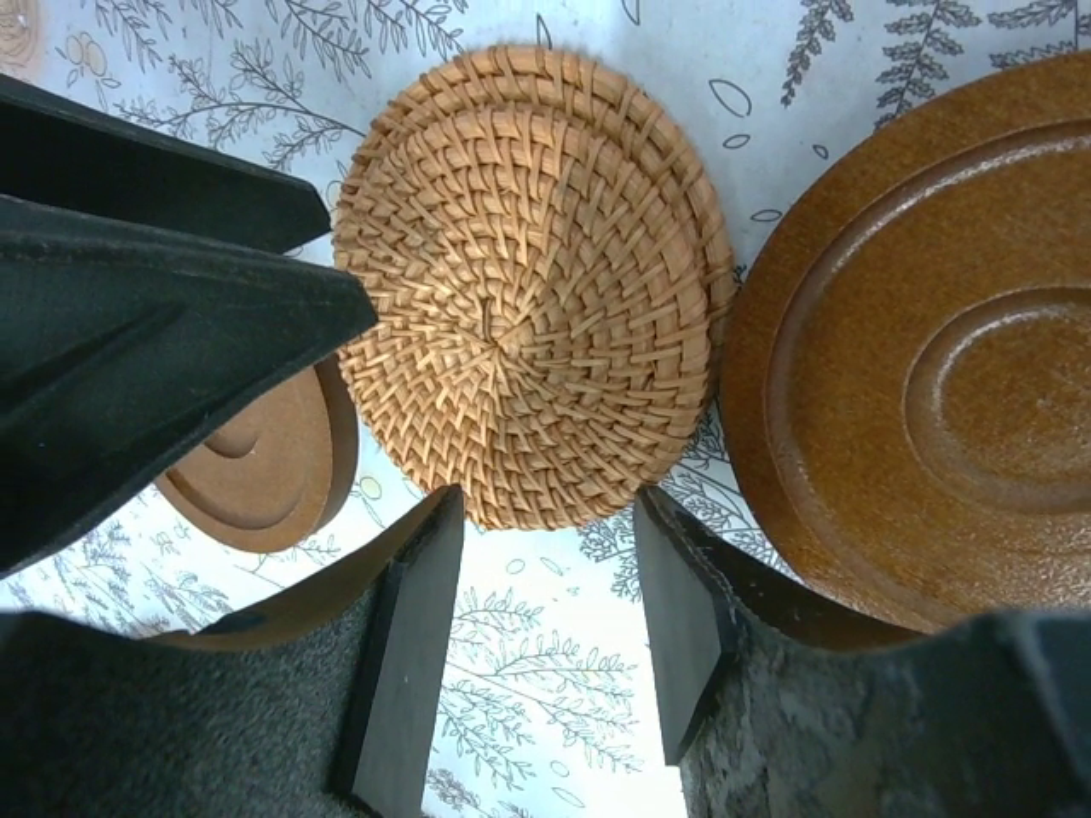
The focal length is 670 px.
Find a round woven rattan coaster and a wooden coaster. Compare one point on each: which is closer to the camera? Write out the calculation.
Round woven rattan coaster: pixel (532, 365), depth ≈ 15.2 cm
Wooden coaster: pixel (907, 396), depth ≈ 12.4 cm
Depths: 12.4 < 15.2
Answer: wooden coaster
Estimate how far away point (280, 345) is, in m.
0.125
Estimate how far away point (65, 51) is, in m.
0.209
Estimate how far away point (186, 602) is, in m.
0.286
